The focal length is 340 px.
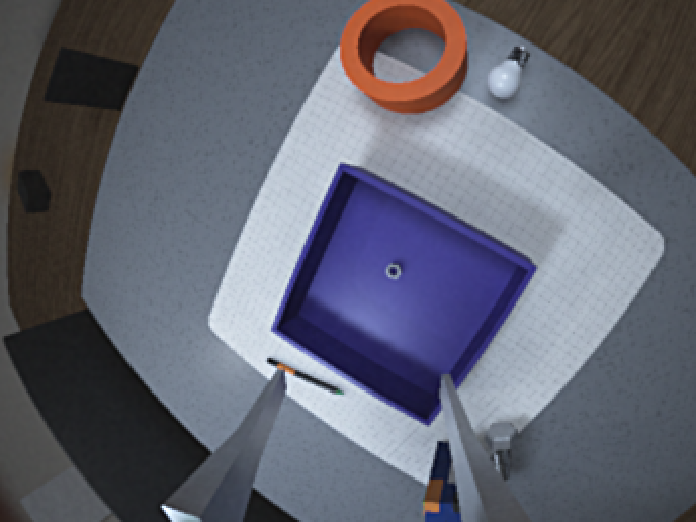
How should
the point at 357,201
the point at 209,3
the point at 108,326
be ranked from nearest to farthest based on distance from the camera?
the point at 357,201 < the point at 209,3 < the point at 108,326

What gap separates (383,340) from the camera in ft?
1.13

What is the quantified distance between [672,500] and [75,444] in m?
0.93

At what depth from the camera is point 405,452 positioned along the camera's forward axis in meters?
0.37

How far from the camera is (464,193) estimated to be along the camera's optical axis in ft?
0.96

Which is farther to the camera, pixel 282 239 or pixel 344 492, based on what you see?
pixel 344 492

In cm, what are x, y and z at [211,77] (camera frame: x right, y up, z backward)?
(-17.8, 22.8, -37.1)

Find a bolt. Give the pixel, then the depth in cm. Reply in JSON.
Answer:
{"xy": [500, 442], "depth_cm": 29.0}

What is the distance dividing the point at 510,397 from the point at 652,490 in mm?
294

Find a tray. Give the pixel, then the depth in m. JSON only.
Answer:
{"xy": [405, 310], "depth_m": 0.330}

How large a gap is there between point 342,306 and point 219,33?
0.38 meters

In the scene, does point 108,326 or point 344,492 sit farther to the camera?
point 108,326

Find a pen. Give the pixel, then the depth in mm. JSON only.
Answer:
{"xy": [304, 377], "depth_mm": 386}

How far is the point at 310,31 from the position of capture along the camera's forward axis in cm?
31.5

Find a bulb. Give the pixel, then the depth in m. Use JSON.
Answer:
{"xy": [508, 73], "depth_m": 0.232}

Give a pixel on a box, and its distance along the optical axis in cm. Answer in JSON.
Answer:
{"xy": [442, 496], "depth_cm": 26.2}

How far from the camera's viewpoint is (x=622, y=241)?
244mm

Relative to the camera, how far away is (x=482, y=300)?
0.988 ft

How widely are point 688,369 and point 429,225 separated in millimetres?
339

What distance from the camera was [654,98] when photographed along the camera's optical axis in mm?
762

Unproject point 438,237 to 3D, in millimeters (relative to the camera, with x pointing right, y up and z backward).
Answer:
(82, 21, -306)

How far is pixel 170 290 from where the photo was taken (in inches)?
18.01
